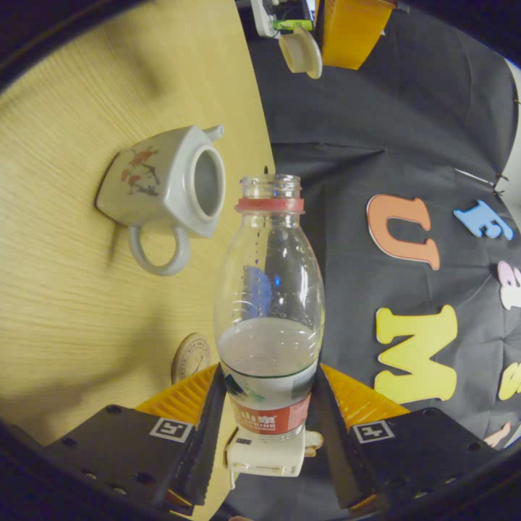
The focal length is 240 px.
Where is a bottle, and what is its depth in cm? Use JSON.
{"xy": [270, 283], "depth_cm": 9.7}
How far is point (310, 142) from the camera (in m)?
0.640
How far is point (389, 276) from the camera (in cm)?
68.8
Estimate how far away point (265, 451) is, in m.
0.305
